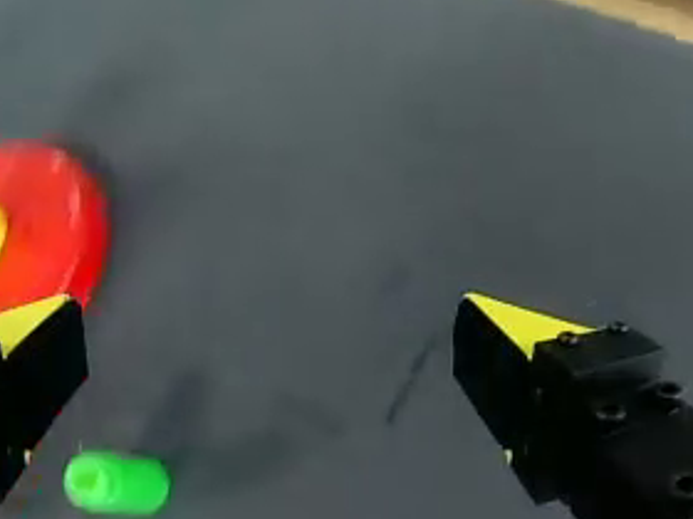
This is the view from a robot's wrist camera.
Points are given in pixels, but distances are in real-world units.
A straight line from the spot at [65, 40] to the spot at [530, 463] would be 19.7 inches long.
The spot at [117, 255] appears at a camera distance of 11.9 inches.
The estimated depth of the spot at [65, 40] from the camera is 16.1 inches.
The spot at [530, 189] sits 11.4 inches from the camera.
